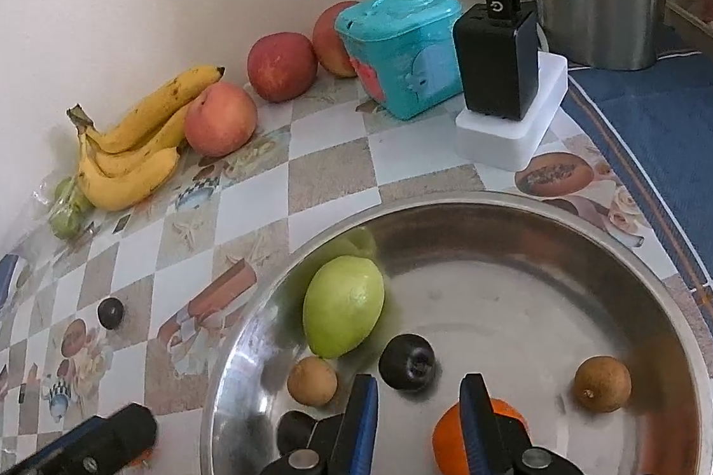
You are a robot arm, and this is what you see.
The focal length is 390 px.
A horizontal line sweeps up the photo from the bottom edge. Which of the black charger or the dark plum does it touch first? the dark plum
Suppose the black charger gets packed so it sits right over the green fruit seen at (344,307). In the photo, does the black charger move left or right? left
